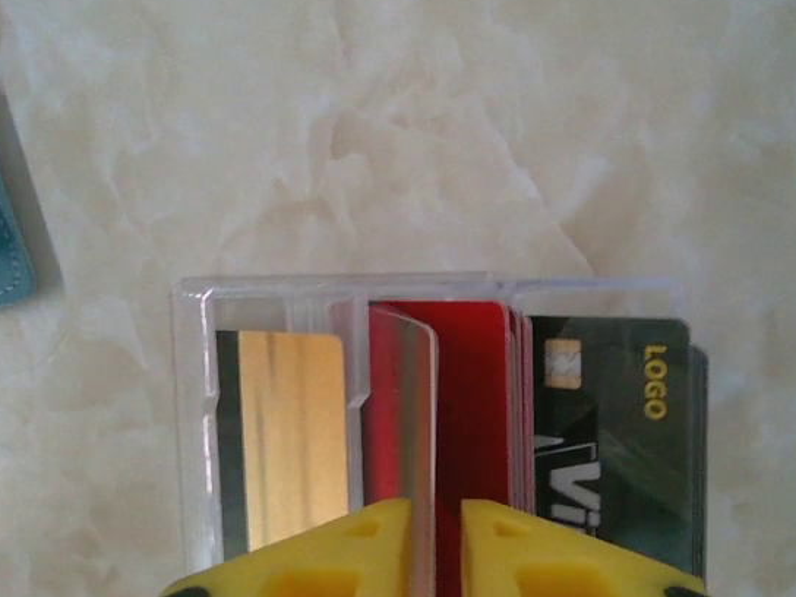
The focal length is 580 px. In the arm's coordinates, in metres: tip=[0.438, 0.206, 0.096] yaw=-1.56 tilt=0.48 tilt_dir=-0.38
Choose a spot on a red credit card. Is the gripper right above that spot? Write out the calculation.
Red credit card: pixel (471, 328)
Where the gripper would land: (413, 482)
Offset right in the picture ≈ 0.012 m
Offset up in the picture ≈ 0.032 m
Picture right, in the arm's axes = (cos(yaw), sin(yaw)) = (cos(-1.56), sin(-1.56)) = (0.011, -1.000)
Picture up, in the arm's axes = (-sin(yaw), cos(yaw)) = (1.000, 0.011)
Move = offset right × picture right + offset up × picture up = 0.012 × (0.011, -1.000) + 0.032 × (1.000, 0.011) = (0.032, -0.012) m
New position = tip + move = (0.438, 0.206) + (0.032, -0.012) = (0.470, 0.194) m
Length of the move = √(0.032² + (-0.012)²) = 0.034 m
Lined up (within 0.02 m)? 0.034 ≥ 0.02, so no
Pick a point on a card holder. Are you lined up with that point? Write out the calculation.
Card holder: pixel (0, 277)
Where the gripper would land: (413, 482)
Offset right in the picture ≈ -0.101 m
Offset up in the picture ≈ 0.045 m
Picture right, in the arm's axes = (cos(yaw), sin(yaw)) = (cos(-1.56), sin(-1.56)) = (0.011, -1.000)
Picture up, in the arm's axes = (-sin(yaw), cos(yaw)) = (1.000, 0.011)
Move = offset right × picture right + offset up × picture up = -0.101 × (0.011, -1.000) + 0.045 × (1.000, 0.011) = (0.044, 0.101) m
New position = tip + move = (0.438, 0.206) + (0.044, 0.101) = (0.482, 0.307) m
Length of the move = √(0.044² + 0.101²) = 0.110 m
Lined up (within 0.02 m)? 0.110 ≥ 0.02, so no
